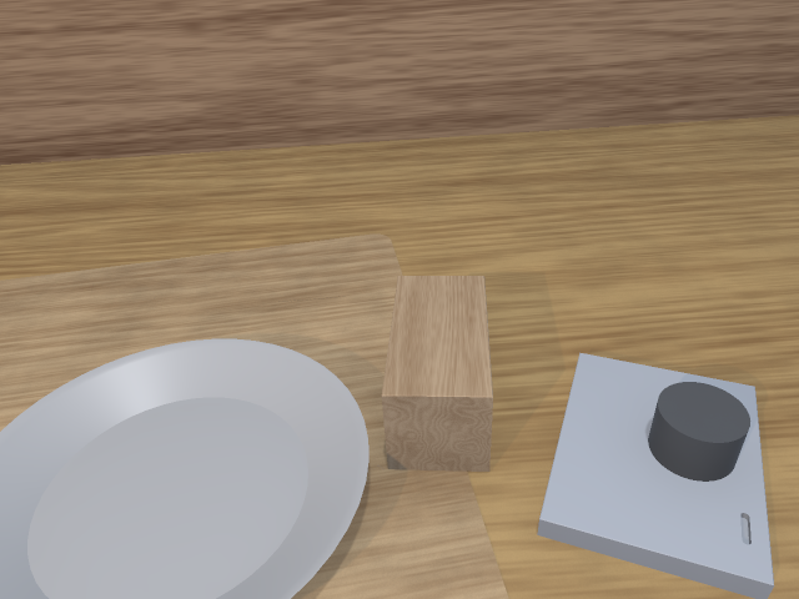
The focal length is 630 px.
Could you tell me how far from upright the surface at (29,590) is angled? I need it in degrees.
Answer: 59
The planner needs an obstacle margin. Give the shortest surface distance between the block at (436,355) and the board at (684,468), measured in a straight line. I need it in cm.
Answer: 4
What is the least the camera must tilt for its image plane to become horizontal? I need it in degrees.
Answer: 55
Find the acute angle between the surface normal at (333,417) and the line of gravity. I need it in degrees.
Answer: 31
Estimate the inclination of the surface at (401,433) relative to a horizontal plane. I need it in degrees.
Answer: 90
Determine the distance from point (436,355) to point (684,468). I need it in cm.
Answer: 15
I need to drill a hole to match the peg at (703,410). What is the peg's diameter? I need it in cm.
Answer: 5
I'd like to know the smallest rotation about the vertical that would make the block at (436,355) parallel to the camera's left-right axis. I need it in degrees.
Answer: 86
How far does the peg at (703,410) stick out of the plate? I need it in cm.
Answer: 3
